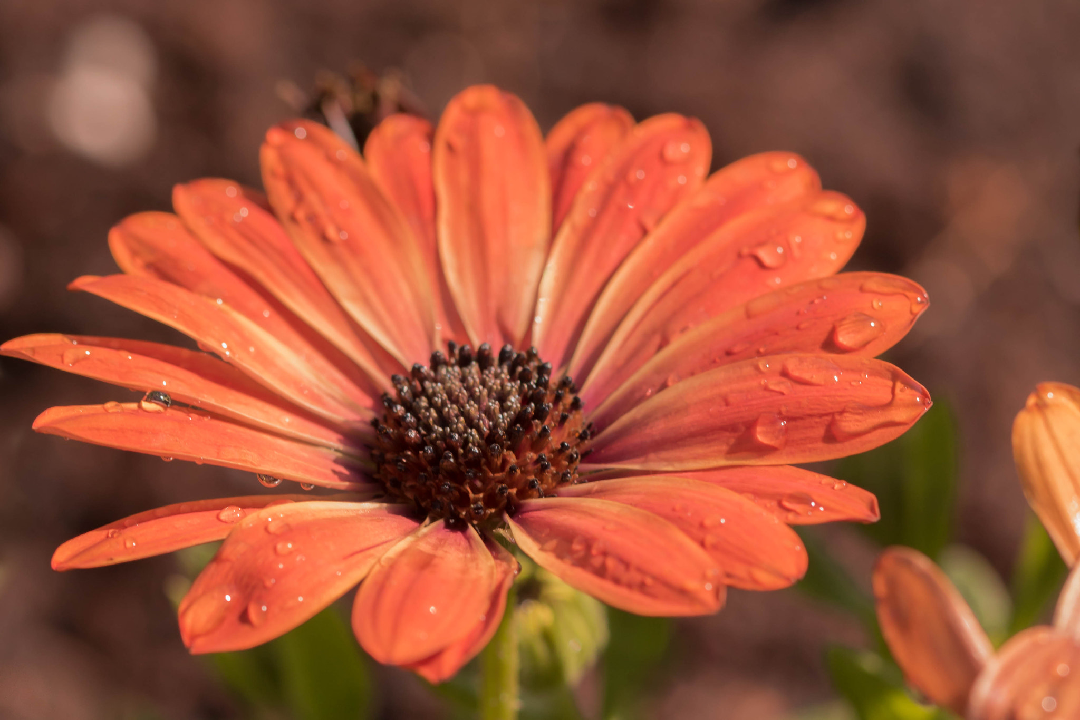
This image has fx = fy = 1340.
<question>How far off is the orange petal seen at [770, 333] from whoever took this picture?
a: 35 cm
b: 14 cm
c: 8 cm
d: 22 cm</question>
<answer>c</answer>
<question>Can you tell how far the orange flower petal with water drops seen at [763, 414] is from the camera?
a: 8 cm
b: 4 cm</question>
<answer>a</answer>
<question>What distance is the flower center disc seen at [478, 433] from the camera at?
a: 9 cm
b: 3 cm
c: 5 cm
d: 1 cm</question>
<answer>a</answer>
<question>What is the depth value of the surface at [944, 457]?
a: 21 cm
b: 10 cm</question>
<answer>b</answer>
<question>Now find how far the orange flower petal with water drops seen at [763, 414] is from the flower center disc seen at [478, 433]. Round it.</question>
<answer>2 cm</answer>
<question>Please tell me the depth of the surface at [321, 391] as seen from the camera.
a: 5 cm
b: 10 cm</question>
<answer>b</answer>
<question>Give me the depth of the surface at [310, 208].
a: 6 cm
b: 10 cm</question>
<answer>b</answer>
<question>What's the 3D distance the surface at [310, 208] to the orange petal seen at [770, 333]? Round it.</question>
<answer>3 cm</answer>
